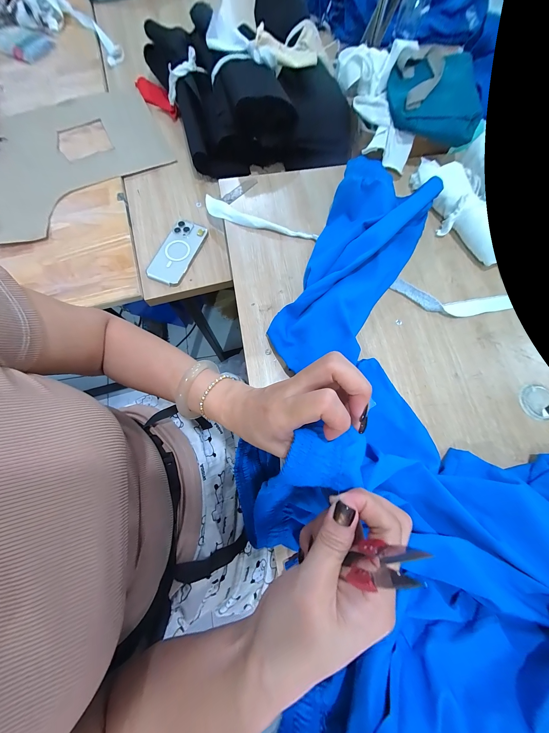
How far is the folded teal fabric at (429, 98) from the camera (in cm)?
51.4
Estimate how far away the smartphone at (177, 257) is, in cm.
54.1
